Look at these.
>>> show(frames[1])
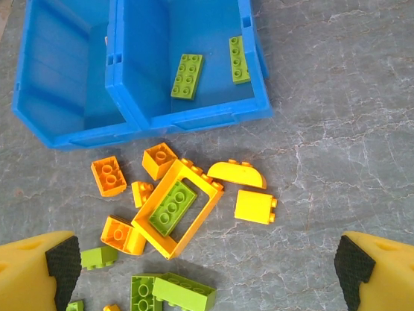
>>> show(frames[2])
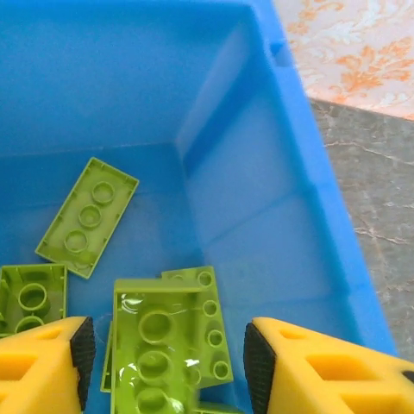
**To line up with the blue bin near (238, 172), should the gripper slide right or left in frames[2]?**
Right

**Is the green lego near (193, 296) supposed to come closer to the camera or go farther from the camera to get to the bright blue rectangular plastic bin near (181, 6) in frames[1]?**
Farther

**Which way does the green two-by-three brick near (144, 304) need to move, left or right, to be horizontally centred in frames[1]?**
Right

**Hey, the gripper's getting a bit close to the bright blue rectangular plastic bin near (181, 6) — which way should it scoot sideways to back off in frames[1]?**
Right

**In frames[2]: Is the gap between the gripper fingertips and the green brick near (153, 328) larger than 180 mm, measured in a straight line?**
No

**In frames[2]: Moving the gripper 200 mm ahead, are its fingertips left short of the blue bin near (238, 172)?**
No

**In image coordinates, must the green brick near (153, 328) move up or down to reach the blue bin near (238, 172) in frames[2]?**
Up

